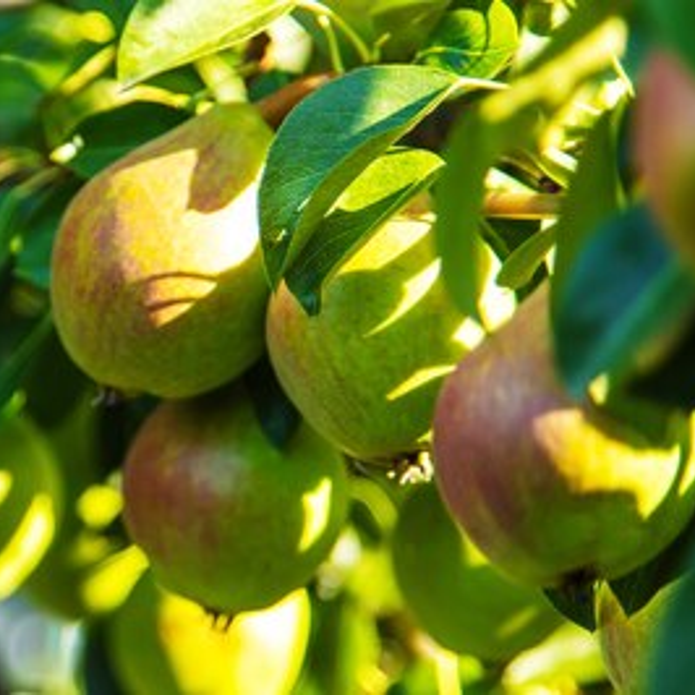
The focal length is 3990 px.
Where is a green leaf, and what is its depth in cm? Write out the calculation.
Pixel: (508, 134)
Endpoints: (442, 280), (594, 6)
Size in the image = √((594 - 442)² + (280 - 6)²) = 313 px
Real size ≈ 6.3 cm
Distance = focal length × real size / size in the image = 3990 × 6.3 / 313 = 80.3 cm
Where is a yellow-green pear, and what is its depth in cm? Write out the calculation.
Pixel: (168, 259)
Endpoints: (124, 390), (220, 105)
Size in the image = √((220 - 124)² + (390 - 105)²) = 301 px
Real size ≈ 8.3 cm
Distance = focal length × real size / size in the image = 3990 × 8.3 / 301 = 110.0 cm
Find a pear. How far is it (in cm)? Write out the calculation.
Pixel: (557, 463)
Endpoints: (448, 382), (670, 542)
Size in the image = √((670 - 448)² + (542 - 382)²) = 274 px
Real size ≈ 6.5 cm
Distance = focal length × real size / size in the image = 3990 × 6.5 / 274 = 94.7 cm
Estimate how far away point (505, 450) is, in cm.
94.0
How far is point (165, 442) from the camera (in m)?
1.170
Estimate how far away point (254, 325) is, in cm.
111.5
